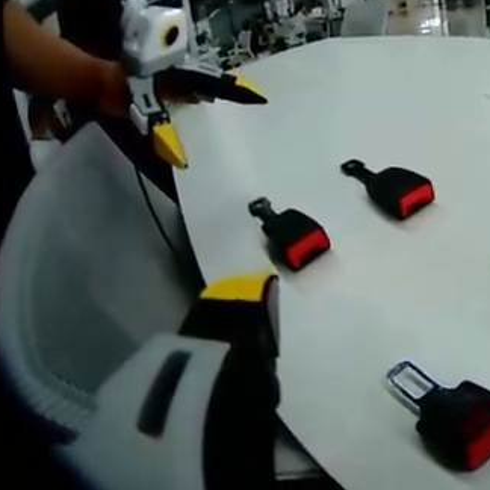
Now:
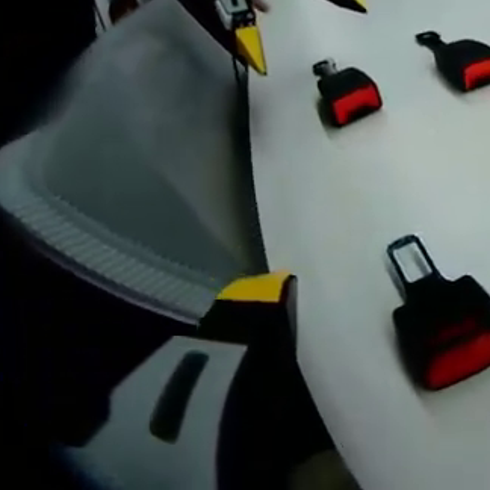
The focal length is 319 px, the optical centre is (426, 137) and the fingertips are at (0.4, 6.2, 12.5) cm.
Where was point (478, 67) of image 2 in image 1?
[412, 196]
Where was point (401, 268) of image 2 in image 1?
[405, 390]
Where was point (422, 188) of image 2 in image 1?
[394, 318]
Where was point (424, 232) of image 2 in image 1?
[411, 356]
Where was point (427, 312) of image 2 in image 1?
[444, 416]
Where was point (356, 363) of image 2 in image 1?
[398, 474]
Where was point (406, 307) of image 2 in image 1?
[424, 419]
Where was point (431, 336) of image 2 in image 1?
[457, 432]
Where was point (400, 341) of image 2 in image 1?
[429, 446]
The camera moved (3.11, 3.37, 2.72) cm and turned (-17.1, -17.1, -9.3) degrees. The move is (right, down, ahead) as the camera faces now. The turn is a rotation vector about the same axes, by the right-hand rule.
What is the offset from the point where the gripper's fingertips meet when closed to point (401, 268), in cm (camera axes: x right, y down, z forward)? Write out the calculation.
Same point in image 1: (405, 390)
Lens distortion: too large to triangulate
Depth ~ 16.9 cm
Right of the camera ~ -1.4 cm
Down from the camera ~ 7.4 cm
Offset = (right, down, depth) - fingertips = (-1.4, 7.4, 16.9) - (0.4, 6.2, 12.5) = (-1.8, 1.2, 4.4) cm
If I closed now, would that point be between the fingertips? no
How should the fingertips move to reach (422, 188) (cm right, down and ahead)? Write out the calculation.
Same point in image 1: (394, 318)
Lens distortion: too large to triangulate
Depth ~ 22.3 cm
Right of the camera = (x - centre x) * depth / focal length = (422 - 426) * 22.3 / 319 = -0.3 cm
Down from the camera = (y - centre y) * depth / focal length = (188 - 137) * 22.3 / 319 = 3.6 cm
Offset = (right, down, depth) - fingertips = (-0.3, 3.6, 22.3) - (0.4, 6.2, 12.5) = (-0.7, -2.6, 9.8) cm
If I closed now, would that point be between the fingertips? no
